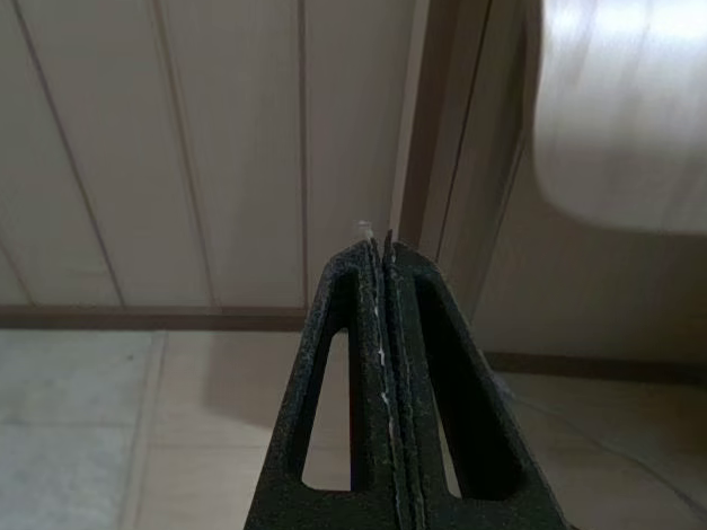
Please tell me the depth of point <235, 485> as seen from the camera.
920 mm

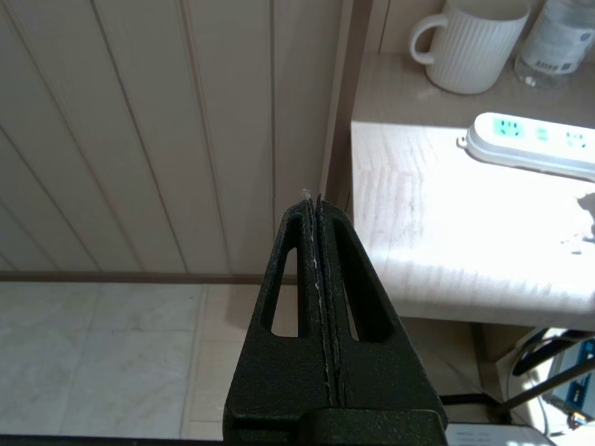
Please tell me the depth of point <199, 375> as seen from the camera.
1054 mm

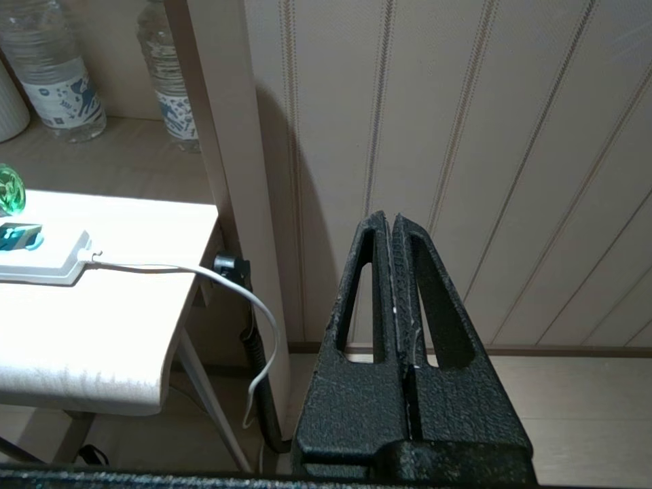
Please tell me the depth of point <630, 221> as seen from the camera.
789 mm

